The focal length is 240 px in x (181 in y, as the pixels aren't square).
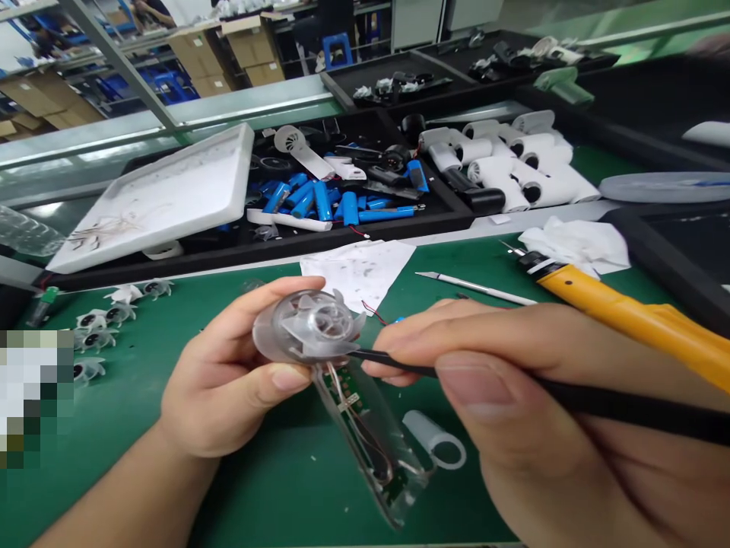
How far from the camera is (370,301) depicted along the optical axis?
0.257m

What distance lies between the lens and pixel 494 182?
33.7cm

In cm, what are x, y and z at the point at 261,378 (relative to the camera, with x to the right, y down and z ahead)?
(-4.7, 6.3, 10.4)

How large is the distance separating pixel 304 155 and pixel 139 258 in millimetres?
288

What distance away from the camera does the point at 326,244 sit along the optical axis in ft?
0.901

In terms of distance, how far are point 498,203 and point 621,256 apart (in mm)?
132

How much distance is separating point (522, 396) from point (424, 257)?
239 mm

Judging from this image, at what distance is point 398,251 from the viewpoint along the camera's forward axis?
29.1 centimetres

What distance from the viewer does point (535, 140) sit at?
14.33 inches

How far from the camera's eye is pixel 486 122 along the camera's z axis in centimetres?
40.0

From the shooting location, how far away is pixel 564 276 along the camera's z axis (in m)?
0.234

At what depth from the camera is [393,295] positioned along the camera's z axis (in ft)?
0.849

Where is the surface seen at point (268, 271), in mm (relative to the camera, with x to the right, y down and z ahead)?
(-121, -3, 287)

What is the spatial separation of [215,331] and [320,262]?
0.609ft

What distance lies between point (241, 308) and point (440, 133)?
18.59 inches

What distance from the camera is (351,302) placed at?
0.258 meters

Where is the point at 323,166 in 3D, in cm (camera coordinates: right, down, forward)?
(-5.8, -19.6, 32.3)
